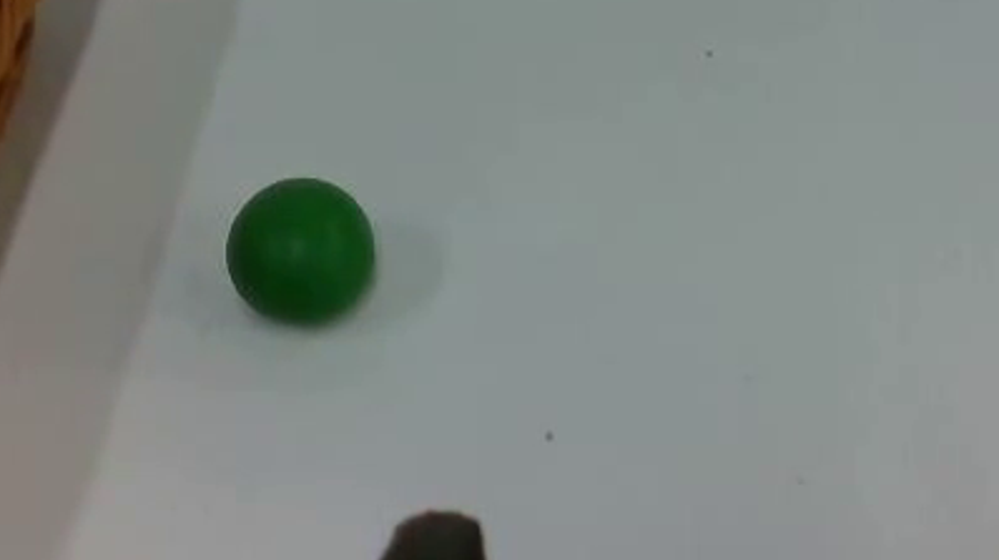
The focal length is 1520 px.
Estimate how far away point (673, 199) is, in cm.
51.1
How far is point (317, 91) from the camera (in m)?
0.541
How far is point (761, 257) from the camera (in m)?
0.495
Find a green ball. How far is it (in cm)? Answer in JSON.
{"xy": [302, 252], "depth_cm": 45.1}
